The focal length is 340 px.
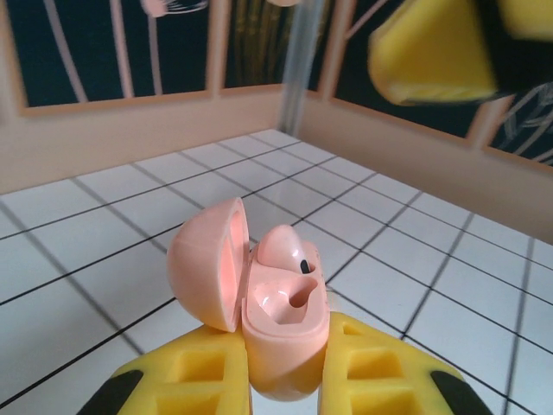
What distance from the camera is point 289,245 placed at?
9.4 cm

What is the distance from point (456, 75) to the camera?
13.6 centimetres

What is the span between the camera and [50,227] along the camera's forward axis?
1.357 feet

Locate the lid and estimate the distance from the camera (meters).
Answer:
(208, 264), 0.070 meters

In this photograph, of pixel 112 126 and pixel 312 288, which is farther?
pixel 112 126

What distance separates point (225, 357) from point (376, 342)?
3.2cm

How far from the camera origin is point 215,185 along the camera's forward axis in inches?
22.47

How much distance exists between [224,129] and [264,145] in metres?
0.096

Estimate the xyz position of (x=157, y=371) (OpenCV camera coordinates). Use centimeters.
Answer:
(-2.2, 3.0, 6.3)

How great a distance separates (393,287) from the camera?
421 millimetres

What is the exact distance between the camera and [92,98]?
19.51 inches

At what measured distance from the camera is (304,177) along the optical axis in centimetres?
65.4

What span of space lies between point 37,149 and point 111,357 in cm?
33.3

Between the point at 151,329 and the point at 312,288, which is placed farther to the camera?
the point at 151,329

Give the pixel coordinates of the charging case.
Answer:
(281,321)

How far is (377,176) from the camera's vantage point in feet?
2.349

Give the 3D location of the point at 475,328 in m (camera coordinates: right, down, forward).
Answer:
(0.227, 0.134, 0.383)

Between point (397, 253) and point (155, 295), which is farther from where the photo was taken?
point (397, 253)
